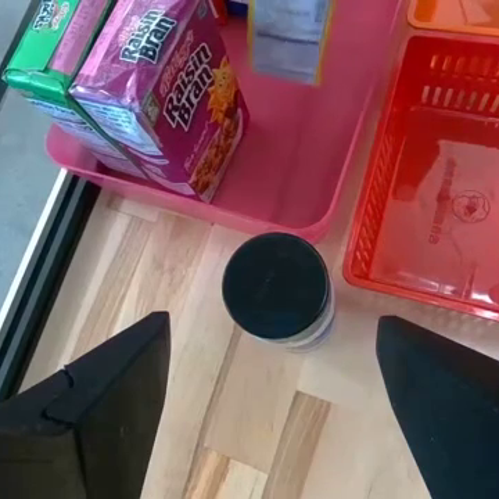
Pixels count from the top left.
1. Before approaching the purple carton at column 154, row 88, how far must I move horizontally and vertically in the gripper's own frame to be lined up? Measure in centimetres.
Left 4.8 cm / up 5.7 cm
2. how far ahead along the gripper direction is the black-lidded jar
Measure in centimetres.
6.9 cm
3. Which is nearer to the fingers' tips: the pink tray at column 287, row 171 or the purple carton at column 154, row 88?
The purple carton
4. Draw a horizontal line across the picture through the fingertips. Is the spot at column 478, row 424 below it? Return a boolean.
True
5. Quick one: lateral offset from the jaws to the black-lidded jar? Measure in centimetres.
Right 0.7 cm
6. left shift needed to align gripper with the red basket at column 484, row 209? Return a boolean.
False
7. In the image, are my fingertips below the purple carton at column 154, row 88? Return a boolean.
True
